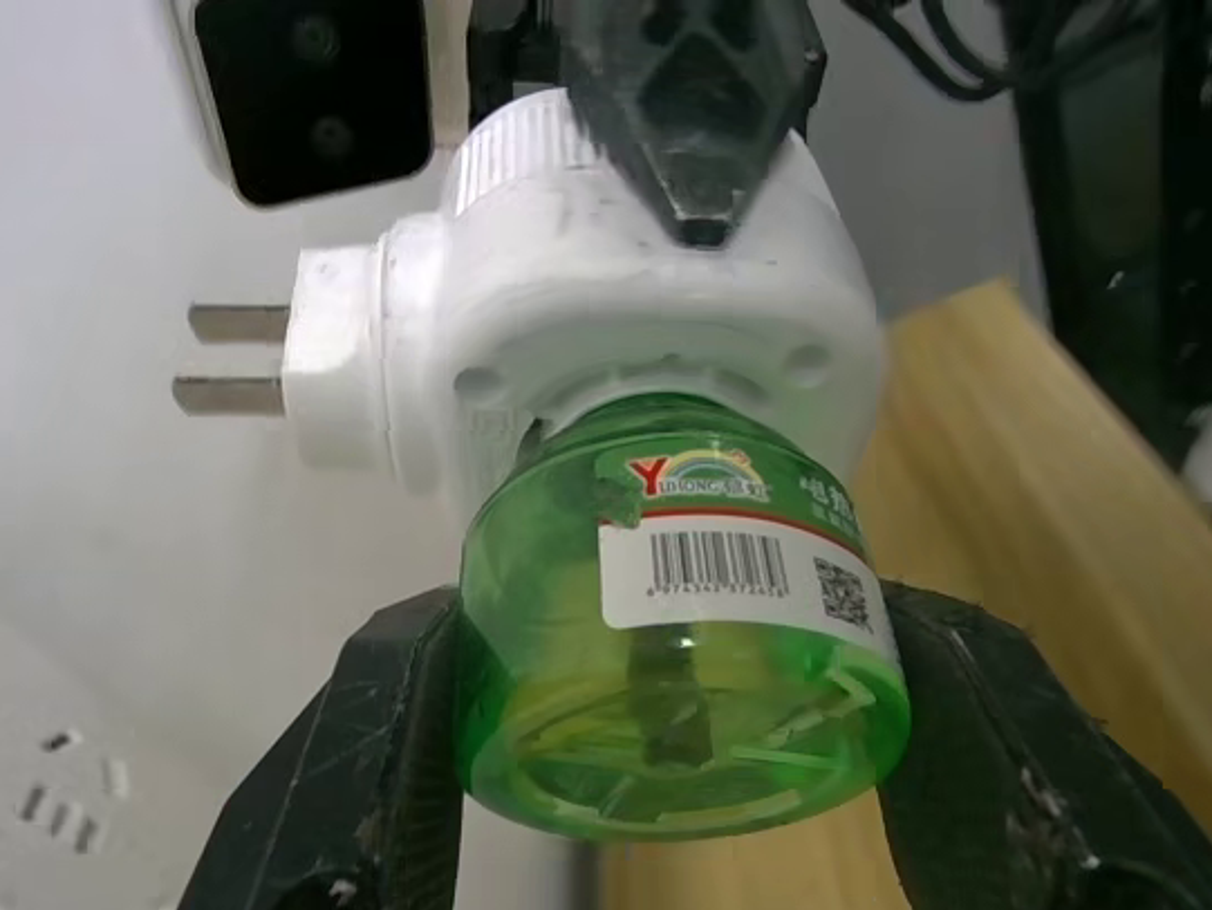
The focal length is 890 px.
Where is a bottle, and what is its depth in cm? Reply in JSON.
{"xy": [682, 673], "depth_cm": 6.9}
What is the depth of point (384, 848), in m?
0.061
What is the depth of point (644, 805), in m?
0.086
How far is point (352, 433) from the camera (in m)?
0.108
